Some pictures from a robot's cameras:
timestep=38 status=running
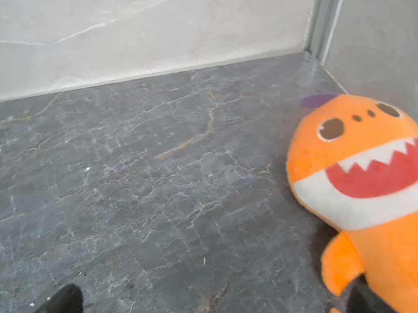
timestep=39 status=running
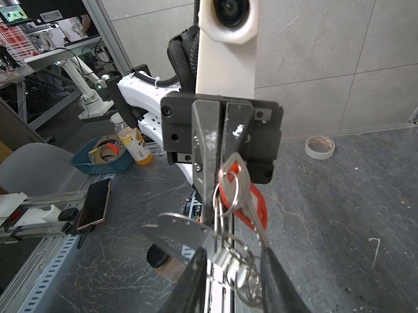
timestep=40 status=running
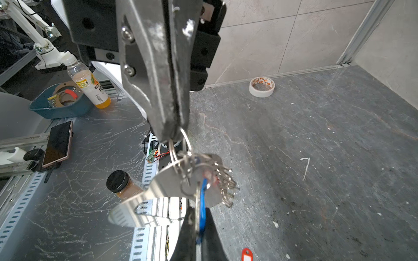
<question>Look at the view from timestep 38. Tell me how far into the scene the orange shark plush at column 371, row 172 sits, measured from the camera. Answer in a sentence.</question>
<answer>The orange shark plush at column 371, row 172 lies at roughly 0.213 m from the camera.</answer>
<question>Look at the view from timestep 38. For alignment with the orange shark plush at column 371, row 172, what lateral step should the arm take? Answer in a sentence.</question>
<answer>The lateral offset of the orange shark plush at column 371, row 172 from the gripper fingertips is 0.124 m right.</answer>
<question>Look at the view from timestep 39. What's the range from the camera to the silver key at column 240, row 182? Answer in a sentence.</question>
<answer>The silver key at column 240, row 182 is at a depth of 0.097 m.</answer>
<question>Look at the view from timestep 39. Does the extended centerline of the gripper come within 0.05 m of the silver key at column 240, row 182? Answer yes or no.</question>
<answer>yes</answer>
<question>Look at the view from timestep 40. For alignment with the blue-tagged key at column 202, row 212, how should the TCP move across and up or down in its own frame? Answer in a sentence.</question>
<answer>To center the blue-tagged key at column 202, row 212 on the tool axis, the gripper moves 0.003 m right and 0.016 m up.</answer>
